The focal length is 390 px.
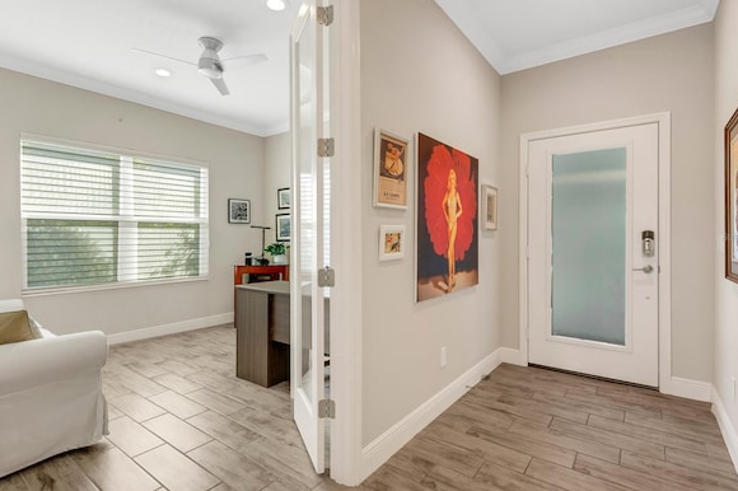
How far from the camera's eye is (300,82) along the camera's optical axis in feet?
8.09

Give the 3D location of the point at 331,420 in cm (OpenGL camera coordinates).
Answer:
(-19, -89, -202)

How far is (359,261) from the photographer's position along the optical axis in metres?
1.97

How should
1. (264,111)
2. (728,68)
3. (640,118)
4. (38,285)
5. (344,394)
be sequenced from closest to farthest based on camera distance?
(344,394), (728,68), (640,118), (38,285), (264,111)

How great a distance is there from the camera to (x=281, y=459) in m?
2.19

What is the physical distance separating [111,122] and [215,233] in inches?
71.6

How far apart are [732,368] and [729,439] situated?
1.35 feet

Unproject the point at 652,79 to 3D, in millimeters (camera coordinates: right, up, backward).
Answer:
(2294, 1350, -3193)

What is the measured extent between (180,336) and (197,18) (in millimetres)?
3568

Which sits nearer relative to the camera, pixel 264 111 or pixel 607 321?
pixel 607 321

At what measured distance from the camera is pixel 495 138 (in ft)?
12.3

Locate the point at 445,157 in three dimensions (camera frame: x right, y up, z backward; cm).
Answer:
(54, 63, -276)

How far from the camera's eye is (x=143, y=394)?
9.91ft

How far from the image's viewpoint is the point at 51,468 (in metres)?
2.06

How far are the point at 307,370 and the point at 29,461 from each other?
1497mm

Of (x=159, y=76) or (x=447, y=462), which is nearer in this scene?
(x=447, y=462)

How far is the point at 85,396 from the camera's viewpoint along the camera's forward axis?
7.33 feet

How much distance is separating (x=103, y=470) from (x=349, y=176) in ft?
6.63

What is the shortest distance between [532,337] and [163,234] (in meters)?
4.44

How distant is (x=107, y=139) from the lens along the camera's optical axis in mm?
4291

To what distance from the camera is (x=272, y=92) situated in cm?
455

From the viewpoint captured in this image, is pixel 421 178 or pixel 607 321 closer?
pixel 421 178

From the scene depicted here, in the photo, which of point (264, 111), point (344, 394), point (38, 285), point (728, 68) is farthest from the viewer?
point (264, 111)
